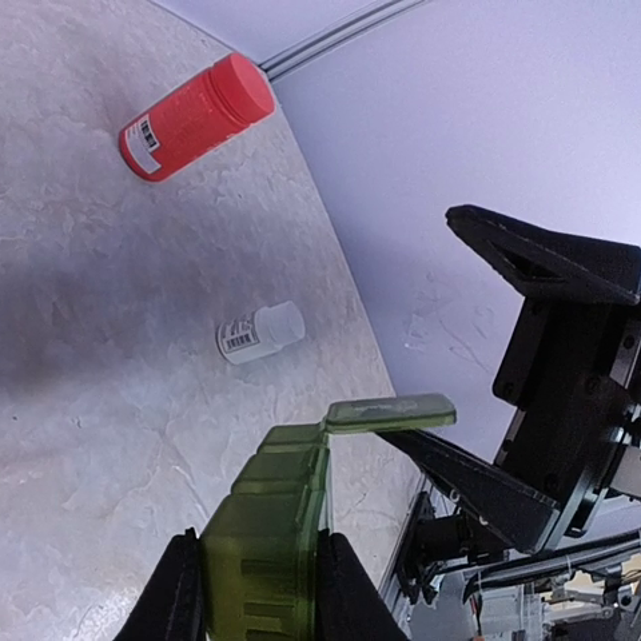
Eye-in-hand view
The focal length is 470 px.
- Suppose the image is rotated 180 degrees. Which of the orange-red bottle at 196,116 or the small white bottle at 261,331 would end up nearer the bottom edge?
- The orange-red bottle
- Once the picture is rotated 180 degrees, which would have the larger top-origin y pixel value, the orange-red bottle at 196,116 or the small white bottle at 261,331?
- The orange-red bottle
